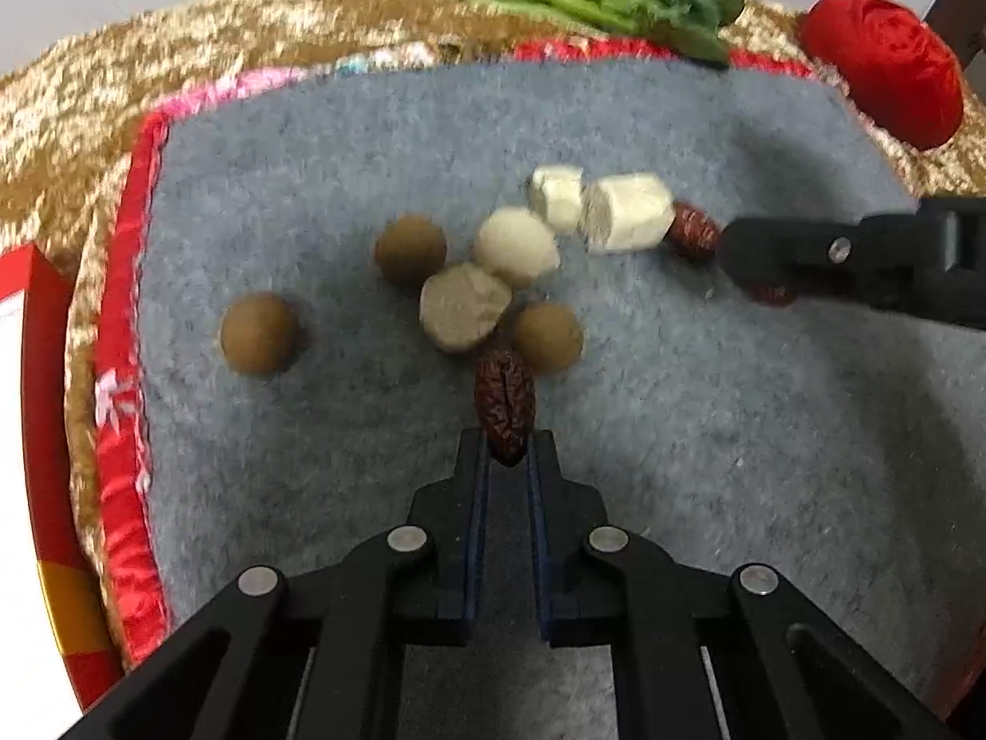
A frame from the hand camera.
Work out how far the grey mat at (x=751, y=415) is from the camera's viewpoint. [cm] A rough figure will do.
15cm

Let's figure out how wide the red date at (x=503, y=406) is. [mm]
15mm

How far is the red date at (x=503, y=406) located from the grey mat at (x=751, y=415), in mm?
93mm

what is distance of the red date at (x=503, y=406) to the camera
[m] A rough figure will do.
0.12m

